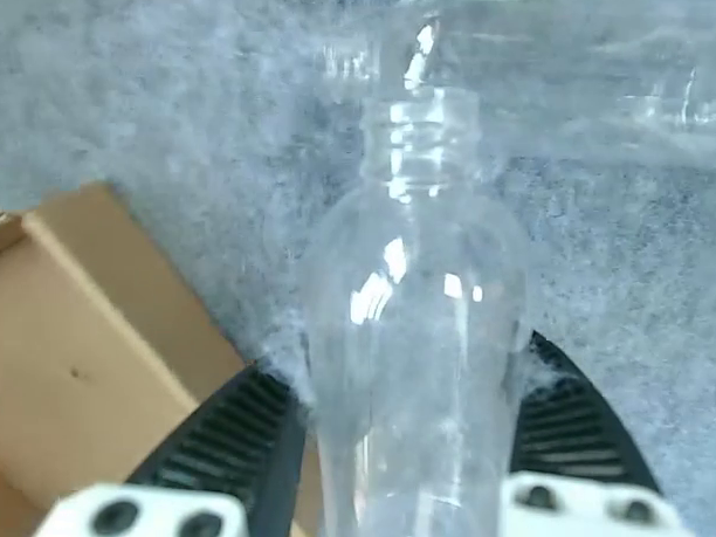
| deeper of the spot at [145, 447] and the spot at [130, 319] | The spot at [145, 447] |
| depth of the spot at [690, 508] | 224 mm |
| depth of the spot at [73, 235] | 157 mm |
